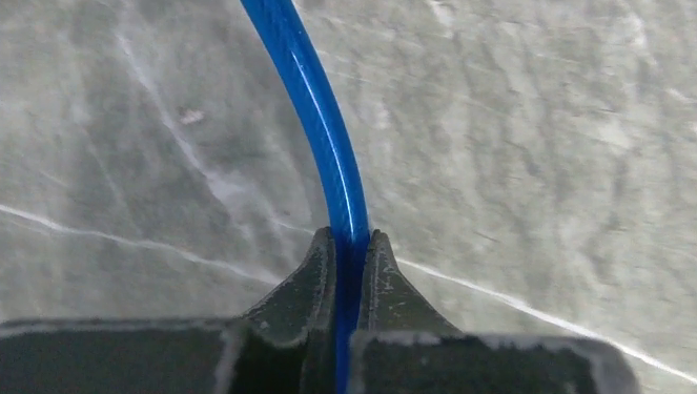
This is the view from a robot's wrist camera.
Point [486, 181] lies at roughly 158 millimeters from the camera.
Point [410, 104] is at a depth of 166 millimeters.
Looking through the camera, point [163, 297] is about 163 millimeters away.
